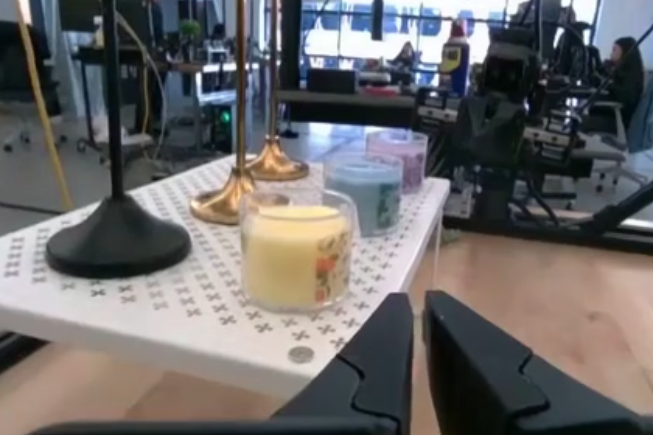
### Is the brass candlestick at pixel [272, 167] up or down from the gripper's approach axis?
down

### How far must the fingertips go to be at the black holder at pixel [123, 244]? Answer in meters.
about 0.181 meters

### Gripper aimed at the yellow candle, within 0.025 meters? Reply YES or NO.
NO

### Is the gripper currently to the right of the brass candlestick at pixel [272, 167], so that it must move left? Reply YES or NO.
YES

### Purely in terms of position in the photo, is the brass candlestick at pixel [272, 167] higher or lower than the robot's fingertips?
higher

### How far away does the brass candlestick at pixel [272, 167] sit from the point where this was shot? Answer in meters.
about 0.425 meters

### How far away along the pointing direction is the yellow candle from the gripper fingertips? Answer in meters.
about 0.094 meters

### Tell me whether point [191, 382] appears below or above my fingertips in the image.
below

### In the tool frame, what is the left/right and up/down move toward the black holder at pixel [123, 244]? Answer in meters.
left by 0.126 meters, then down by 0.037 meters

